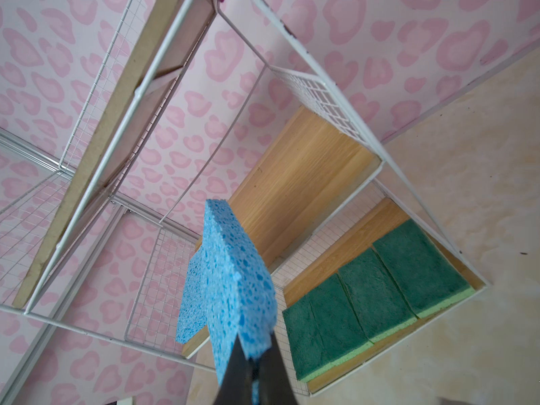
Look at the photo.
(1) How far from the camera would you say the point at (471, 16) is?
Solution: 39.6 centimeters
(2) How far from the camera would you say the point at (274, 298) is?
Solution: 8.7 centimeters
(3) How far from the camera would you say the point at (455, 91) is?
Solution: 47.9 centimeters
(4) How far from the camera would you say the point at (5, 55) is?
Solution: 47.8 centimeters
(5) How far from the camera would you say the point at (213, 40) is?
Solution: 44.0 centimeters
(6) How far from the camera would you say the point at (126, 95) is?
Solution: 12.4 centimeters
